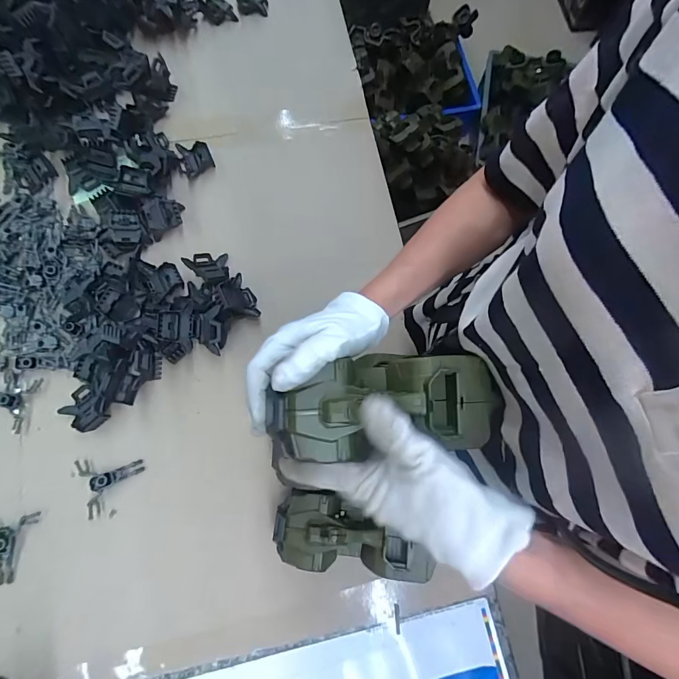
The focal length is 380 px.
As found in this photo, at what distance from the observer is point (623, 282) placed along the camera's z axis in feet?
0.588

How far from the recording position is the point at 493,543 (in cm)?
23.9

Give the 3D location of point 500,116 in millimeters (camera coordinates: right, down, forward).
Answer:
(520, -720, 1241)

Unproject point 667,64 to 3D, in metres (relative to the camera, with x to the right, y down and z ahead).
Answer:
(0.150, -0.126, 0.176)

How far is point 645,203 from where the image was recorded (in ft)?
0.564

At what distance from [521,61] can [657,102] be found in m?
1.438

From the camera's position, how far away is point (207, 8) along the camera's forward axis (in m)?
0.680

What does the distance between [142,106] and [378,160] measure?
0.398 meters

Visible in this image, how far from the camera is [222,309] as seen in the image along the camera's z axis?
50.8cm

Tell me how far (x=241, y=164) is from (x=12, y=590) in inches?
25.82

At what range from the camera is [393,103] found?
1.314 meters

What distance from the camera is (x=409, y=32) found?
127.8 cm

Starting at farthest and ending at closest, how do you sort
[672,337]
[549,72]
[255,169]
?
[549,72] > [255,169] > [672,337]

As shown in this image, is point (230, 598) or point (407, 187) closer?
point (230, 598)

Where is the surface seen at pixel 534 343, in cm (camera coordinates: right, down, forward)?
(12.2, 0.3, 24.1)

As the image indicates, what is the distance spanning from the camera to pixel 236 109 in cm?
79.9

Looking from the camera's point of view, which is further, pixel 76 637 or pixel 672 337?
pixel 76 637

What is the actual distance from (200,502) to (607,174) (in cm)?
61.4

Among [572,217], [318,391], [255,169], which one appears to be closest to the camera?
[572,217]

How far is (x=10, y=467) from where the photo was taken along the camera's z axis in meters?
0.495

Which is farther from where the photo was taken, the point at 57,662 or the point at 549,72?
the point at 549,72

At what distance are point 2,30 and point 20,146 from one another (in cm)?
15.5

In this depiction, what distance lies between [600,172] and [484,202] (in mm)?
162
